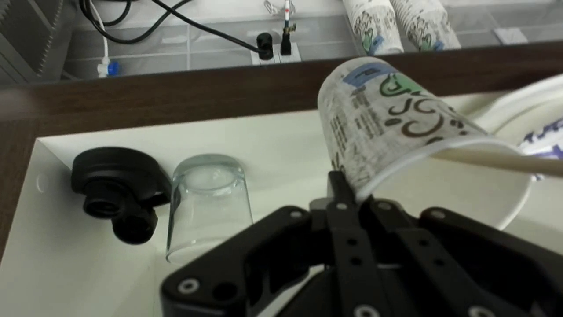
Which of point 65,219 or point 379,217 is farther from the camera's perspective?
point 65,219

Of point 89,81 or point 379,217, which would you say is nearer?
point 379,217

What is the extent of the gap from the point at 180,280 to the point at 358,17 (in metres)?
0.687

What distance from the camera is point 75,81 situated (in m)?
0.266

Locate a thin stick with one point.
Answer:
[506,161]

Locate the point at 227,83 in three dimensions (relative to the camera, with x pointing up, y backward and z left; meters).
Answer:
(0.065, -0.279, 0.049)

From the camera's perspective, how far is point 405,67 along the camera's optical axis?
0.979 feet

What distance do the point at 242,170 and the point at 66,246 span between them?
16.0 cm

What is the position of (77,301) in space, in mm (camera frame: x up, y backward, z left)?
(-117, -266, 170)

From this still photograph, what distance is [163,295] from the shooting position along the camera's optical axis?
8.1cm

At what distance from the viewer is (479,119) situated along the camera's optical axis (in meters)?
0.286

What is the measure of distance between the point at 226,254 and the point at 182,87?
0.689ft

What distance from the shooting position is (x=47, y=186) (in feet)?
0.817

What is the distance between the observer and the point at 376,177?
139 mm

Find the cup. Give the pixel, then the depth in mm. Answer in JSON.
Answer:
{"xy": [389, 114], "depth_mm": 161}

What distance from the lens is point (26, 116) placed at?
0.251 meters

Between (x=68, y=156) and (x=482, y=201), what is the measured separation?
30.1 cm

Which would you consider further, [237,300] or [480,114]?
[480,114]

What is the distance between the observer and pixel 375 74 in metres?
0.197
